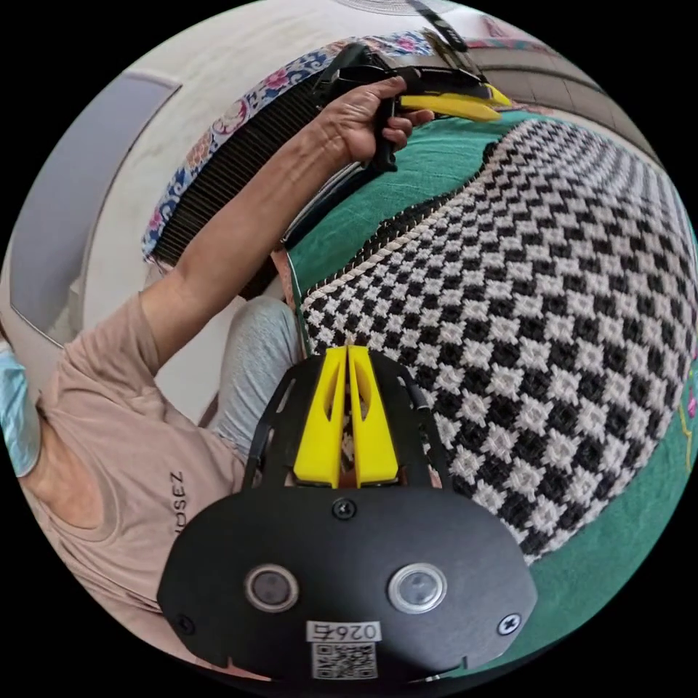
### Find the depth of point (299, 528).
About 4 centimetres

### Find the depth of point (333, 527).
About 4 centimetres

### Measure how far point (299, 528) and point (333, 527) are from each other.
About 1 centimetre

